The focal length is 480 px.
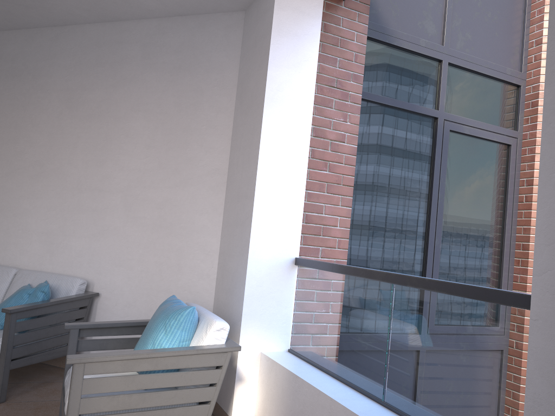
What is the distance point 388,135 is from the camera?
382cm

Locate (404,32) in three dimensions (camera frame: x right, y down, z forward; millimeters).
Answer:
(1020, -1413, 3872)

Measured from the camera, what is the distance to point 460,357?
5.97ft

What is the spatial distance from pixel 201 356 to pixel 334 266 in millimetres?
856

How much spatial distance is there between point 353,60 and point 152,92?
1.62m

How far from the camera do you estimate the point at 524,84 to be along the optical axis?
4445mm

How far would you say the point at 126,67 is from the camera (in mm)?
3970

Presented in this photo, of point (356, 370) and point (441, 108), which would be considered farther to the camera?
point (441, 108)

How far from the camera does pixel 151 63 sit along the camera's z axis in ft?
12.8

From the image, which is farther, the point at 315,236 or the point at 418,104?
the point at 418,104

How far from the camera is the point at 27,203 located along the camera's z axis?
13.8 ft

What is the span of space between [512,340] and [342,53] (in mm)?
2280

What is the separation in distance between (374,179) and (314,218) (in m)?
0.82

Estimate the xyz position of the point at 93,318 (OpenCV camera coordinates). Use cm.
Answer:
(-147, 88, 383)

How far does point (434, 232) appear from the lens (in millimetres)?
3958

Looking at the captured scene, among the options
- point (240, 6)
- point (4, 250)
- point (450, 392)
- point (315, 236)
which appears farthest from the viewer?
point (4, 250)

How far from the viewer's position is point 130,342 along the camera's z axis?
2933 mm

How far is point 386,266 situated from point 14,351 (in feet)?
8.81

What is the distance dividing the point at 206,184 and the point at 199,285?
0.74m

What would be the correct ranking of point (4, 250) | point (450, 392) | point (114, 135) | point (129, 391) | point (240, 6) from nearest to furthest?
1. point (450, 392)
2. point (129, 391)
3. point (240, 6)
4. point (114, 135)
5. point (4, 250)

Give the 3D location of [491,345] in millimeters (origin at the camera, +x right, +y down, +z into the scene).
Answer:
(759, 486, 1701)

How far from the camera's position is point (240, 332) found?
2942 millimetres

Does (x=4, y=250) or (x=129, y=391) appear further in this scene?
(x=4, y=250)
